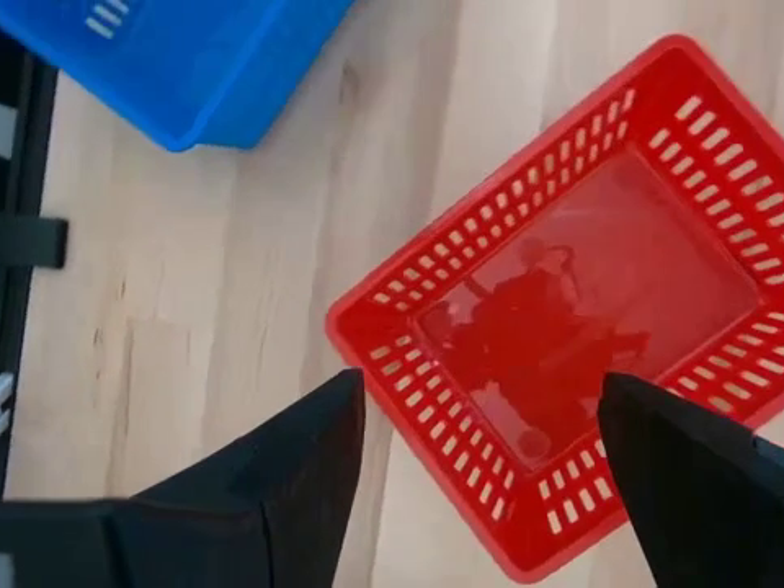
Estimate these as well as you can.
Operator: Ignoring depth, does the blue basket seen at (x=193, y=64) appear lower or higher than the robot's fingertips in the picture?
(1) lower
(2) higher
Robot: 2
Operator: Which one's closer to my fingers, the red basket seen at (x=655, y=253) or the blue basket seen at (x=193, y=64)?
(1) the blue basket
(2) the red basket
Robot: 2
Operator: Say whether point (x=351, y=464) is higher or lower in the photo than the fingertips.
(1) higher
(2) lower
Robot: 2
